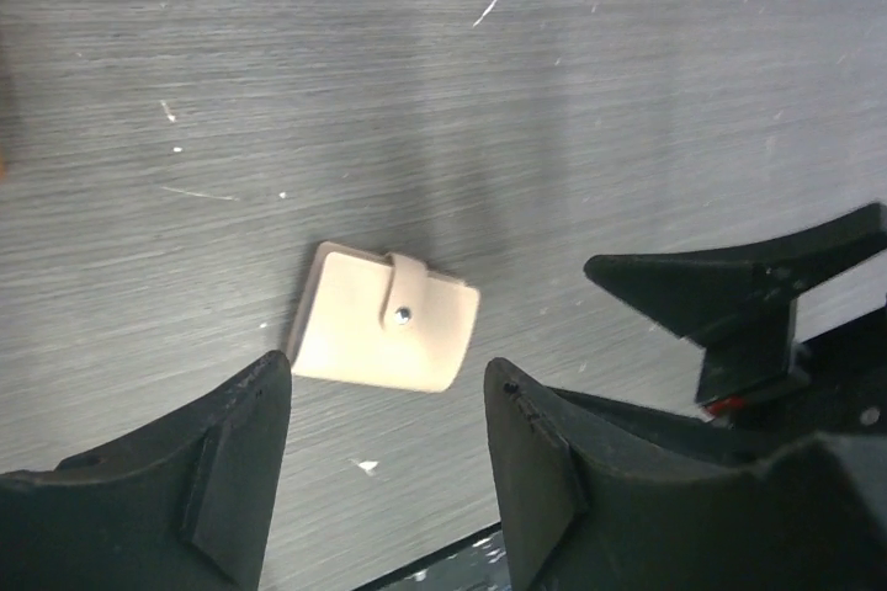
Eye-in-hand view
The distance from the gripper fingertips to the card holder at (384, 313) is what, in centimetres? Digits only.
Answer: 15.1
